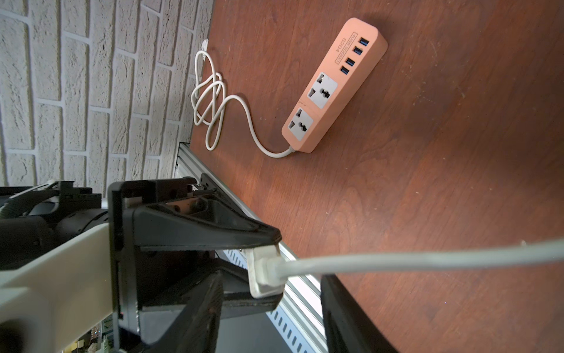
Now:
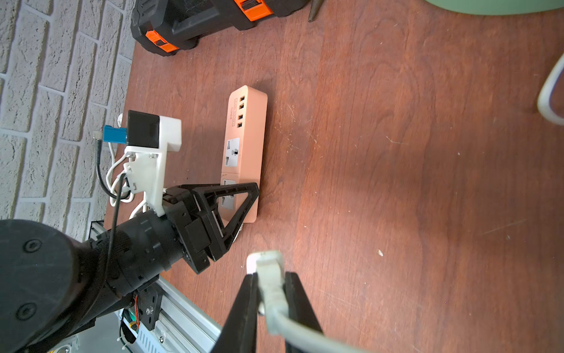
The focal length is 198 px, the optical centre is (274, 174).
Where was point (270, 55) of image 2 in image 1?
out of view
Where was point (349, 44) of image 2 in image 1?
out of view
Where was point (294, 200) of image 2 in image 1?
[409, 162]
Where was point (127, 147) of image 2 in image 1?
moved
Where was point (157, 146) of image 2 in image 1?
moved
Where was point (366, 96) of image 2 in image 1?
out of view
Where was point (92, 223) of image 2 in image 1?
[181, 143]
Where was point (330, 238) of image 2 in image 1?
[450, 211]
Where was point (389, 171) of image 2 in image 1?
out of view
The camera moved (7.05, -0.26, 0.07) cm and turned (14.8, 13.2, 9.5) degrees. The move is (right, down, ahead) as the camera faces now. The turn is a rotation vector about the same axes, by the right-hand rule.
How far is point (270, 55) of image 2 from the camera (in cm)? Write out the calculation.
Match in image 1: out of view, so can't triangulate
Estimated depth ≈ 28.8 cm
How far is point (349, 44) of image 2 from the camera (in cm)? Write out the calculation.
Match in image 1: out of view, so can't triangulate
Estimated depth ≈ 22.1 cm
